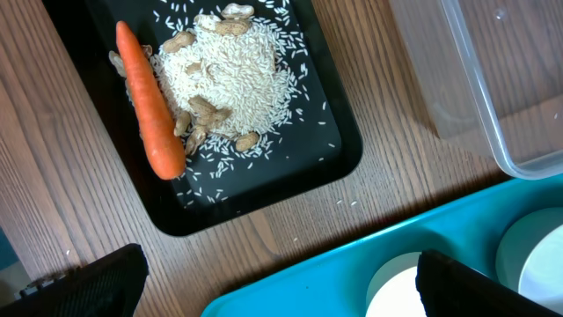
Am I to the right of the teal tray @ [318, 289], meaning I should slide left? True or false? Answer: false
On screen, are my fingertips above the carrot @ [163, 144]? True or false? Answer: false
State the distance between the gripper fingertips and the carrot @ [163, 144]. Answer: approx. 181 millimeters
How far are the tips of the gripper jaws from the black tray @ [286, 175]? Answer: approx. 173 millimeters
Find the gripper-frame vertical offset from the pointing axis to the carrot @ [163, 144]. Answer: 22 millimeters down
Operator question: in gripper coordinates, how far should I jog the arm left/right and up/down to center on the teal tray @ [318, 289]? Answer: 36 millimeters to the right; 170 millimeters down
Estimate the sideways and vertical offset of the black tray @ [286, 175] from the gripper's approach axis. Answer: 4 millimeters to the right; 59 millimeters down
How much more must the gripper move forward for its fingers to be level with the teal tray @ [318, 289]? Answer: approx. 128 millimeters
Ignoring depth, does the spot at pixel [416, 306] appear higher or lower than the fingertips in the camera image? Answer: lower
